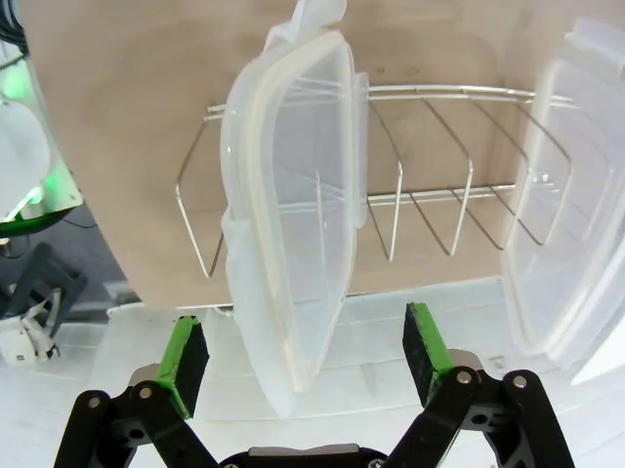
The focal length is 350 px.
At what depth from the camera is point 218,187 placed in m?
0.282

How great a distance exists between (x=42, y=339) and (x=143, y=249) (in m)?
1.622

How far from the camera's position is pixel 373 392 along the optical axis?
126.2cm

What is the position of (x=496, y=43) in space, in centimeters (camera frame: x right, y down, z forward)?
(13.1, -14.3, 20.8)

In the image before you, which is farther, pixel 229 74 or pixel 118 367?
pixel 118 367

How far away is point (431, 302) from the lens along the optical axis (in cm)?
153.8

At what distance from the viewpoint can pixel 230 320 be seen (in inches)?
62.88

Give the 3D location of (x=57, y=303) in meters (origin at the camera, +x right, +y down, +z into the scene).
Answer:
(-1.387, 0.346, 1.535)

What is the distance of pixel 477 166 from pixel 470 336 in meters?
1.304

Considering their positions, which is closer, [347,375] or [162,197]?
[162,197]

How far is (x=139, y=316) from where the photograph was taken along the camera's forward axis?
1.681 metres

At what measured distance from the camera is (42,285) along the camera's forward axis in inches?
61.62

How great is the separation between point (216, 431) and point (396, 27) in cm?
140.9

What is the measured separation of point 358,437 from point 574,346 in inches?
46.19

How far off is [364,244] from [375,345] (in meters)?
1.188

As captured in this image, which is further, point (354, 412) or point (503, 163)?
point (354, 412)

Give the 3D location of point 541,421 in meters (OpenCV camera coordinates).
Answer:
(0.060, 0.048, 0.072)

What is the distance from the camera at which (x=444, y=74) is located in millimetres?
226

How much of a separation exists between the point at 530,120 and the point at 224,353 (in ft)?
4.869

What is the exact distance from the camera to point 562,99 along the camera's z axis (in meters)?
0.209

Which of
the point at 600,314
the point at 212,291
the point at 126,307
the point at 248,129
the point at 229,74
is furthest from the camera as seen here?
the point at 126,307

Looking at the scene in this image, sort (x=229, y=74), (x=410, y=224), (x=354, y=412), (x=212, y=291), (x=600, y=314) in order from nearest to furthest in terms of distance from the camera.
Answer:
(x=600, y=314) < (x=229, y=74) < (x=410, y=224) < (x=212, y=291) < (x=354, y=412)

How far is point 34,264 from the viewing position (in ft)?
4.847
